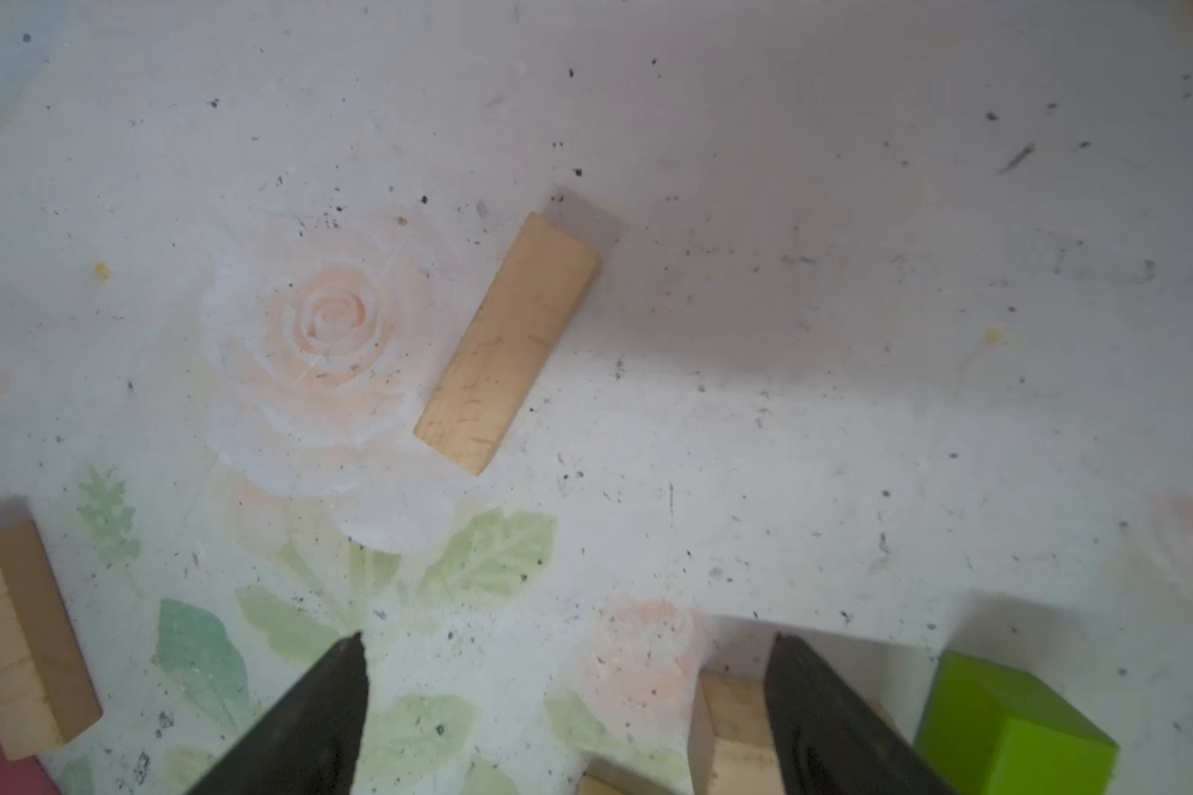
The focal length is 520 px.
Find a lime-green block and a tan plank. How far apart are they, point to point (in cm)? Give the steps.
Lime-green block: at (1006, 740), depth ~ 13.9 cm
Tan plank: at (548, 268), depth ~ 15.6 cm
Difference in the image plane ~ 17.4 cm
Depth difference = 15.6 - 13.9 = 1.7 cm
Straight-line distance = sqrt(difference in the image plane**2 + depth difference**2) = sqrt(17.4**2 + 1.7**2) = 17.5 cm
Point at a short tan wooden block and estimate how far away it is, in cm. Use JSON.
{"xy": [8, 608], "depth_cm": 18.3}
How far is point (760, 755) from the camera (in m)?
0.146
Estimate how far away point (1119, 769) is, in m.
0.166
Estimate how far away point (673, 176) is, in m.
0.165
